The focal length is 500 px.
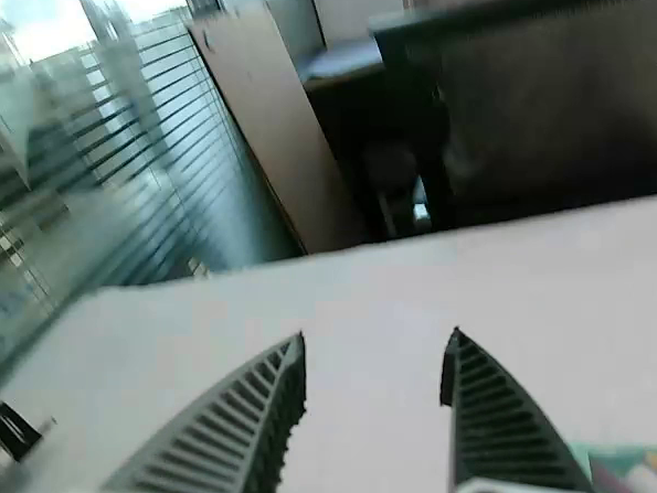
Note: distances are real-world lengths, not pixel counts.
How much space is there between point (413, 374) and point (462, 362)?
247 millimetres

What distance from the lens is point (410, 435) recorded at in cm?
31.1

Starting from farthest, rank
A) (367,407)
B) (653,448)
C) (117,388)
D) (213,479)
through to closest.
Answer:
(117,388)
(367,407)
(653,448)
(213,479)

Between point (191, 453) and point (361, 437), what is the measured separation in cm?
25.6

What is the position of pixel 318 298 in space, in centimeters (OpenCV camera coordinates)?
(-0.9, 4.9, 46.8)

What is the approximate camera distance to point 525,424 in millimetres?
92

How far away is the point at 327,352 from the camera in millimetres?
403

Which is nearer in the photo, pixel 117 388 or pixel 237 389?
pixel 237 389

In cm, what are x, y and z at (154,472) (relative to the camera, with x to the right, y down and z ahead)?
(-2.9, 3.8, 8.4)

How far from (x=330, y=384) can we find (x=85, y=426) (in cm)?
23.9

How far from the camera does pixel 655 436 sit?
253 mm

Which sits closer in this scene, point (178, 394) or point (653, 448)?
point (653, 448)

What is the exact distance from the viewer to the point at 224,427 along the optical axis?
94mm

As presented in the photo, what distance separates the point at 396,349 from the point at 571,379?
0.396 feet

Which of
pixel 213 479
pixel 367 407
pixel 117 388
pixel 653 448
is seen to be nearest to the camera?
pixel 213 479

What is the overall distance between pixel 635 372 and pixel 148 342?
0.435 m

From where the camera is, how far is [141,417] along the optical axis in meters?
0.428

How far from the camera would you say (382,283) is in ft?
1.464

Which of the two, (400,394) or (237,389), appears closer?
(237,389)

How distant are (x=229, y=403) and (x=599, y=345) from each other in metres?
0.283

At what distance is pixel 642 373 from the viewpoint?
0.283 meters

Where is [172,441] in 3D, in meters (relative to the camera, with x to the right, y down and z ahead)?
(-0.028, 0.035, 0.090)

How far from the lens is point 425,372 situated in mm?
346
